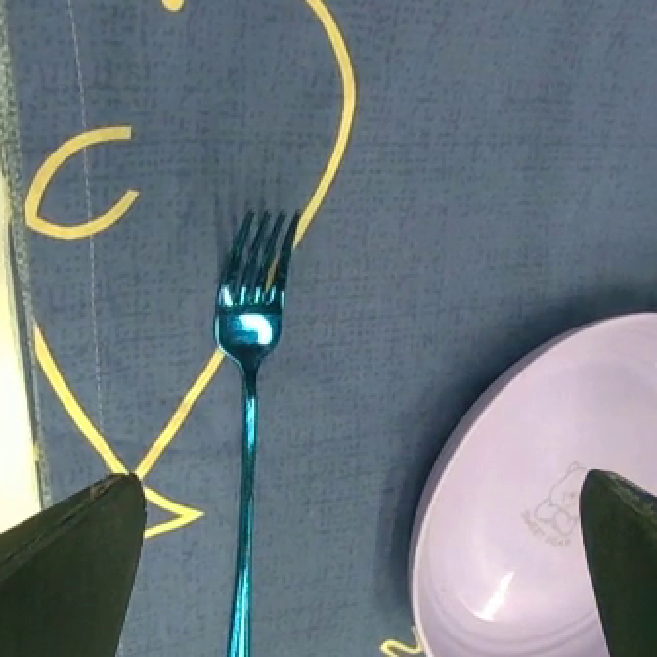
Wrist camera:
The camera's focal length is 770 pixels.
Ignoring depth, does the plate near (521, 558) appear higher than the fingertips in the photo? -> no
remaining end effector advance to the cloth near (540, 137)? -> 180 millimeters
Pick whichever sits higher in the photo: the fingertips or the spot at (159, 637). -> the fingertips
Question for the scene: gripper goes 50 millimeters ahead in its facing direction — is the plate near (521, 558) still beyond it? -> yes
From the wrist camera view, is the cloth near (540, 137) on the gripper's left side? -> no
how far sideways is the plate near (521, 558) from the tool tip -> right: 78 millimeters
